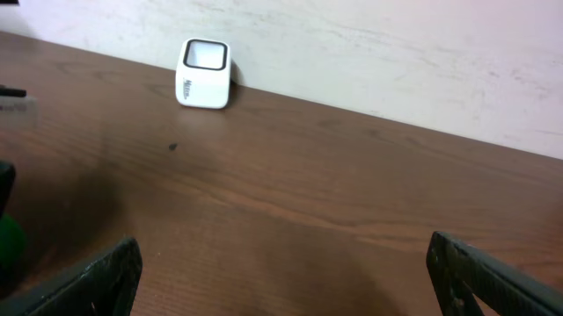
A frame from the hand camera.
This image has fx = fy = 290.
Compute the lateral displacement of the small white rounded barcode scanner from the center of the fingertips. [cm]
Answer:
Left: 12.5cm.
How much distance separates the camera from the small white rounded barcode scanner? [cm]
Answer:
46.7cm.
